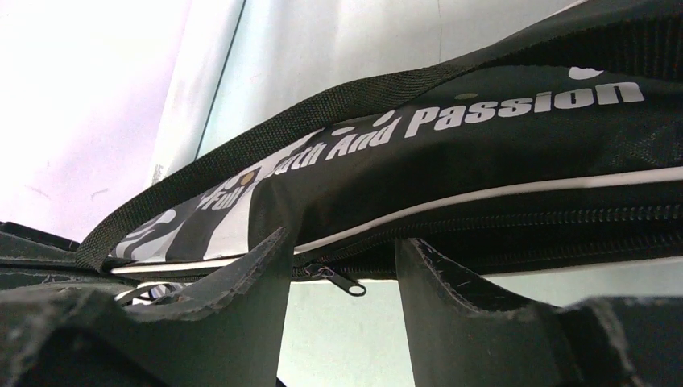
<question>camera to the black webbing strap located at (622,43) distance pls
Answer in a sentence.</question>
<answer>I'd say 10.8 cm.</answer>
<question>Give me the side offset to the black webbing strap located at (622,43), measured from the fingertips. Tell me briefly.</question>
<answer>Just about 8.9 cm right.</answer>
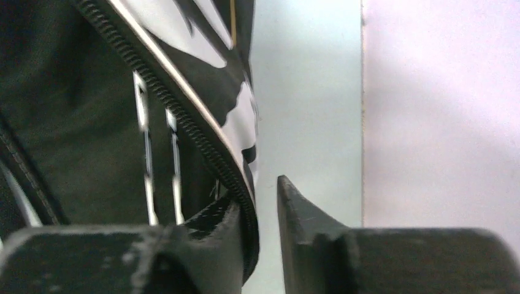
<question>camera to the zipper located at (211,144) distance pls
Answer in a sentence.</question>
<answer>I'd say 9.4 cm.</answer>
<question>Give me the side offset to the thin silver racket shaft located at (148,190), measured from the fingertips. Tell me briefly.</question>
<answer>Just about 12.1 cm left.</answer>
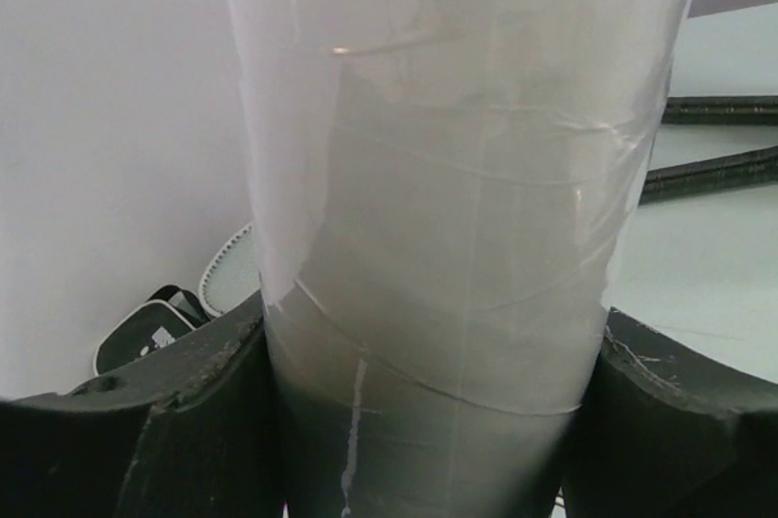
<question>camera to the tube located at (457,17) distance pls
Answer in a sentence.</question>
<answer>I'd say 5.3 cm.</answer>
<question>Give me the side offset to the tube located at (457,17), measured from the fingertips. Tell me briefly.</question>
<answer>Just about 0.4 cm right.</answer>
